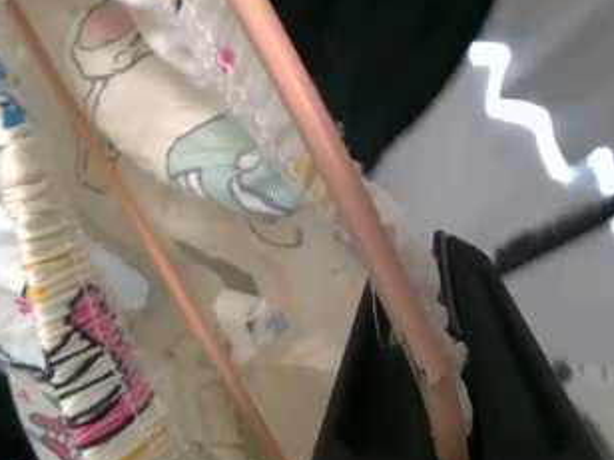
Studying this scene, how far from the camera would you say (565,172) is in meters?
1.369

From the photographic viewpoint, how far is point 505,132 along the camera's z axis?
1.390m

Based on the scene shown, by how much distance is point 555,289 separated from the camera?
134.3 centimetres

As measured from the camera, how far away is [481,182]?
53.87 inches

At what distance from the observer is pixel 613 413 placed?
87.0cm
